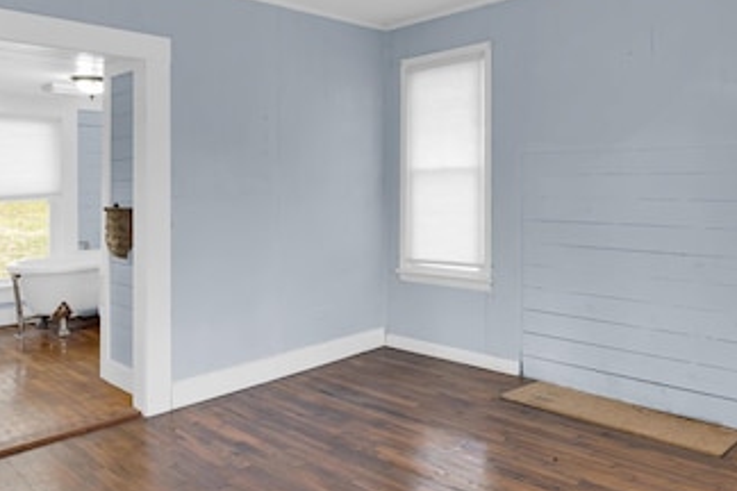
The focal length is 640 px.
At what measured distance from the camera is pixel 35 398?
178 inches

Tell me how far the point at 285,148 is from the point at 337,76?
0.80 metres

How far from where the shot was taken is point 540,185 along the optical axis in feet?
14.3

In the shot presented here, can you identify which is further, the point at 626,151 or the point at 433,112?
the point at 433,112

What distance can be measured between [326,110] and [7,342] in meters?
3.82

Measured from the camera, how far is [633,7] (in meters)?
3.78

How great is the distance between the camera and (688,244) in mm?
3632

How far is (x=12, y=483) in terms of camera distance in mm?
3298

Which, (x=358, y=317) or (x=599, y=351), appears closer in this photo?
(x=599, y=351)

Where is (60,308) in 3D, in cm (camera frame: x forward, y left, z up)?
(666, 302, -60)

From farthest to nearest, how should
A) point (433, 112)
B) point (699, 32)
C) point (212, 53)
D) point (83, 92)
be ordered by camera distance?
point (83, 92) → point (433, 112) → point (212, 53) → point (699, 32)

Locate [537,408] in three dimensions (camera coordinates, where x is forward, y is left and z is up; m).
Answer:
(4.00, -1.07, -1.00)

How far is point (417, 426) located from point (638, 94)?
94.8 inches

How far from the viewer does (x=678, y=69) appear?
11.8 ft

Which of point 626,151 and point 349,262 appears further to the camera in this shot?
point 349,262

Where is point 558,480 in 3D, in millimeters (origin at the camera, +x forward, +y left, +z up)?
(3065, -911, -1110)

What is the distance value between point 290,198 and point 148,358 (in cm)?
148

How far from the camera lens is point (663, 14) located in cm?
365

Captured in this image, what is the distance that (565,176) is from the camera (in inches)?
166

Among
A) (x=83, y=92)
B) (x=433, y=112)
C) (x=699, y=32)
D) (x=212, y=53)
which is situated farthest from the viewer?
(x=83, y=92)

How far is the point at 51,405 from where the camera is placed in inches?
172

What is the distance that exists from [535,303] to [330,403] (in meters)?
1.55

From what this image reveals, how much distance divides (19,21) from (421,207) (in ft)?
9.91
